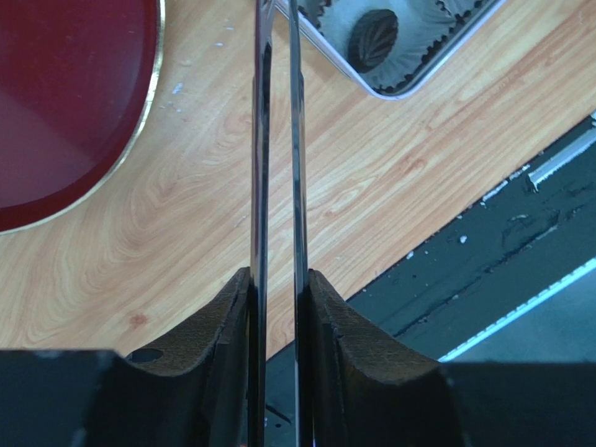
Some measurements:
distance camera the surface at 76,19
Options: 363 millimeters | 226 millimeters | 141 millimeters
226 millimeters
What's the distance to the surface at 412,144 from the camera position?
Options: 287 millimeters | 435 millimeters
287 millimeters
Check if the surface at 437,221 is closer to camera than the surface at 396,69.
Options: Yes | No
No
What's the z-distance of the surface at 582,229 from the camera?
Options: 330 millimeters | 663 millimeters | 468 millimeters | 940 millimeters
330 millimeters
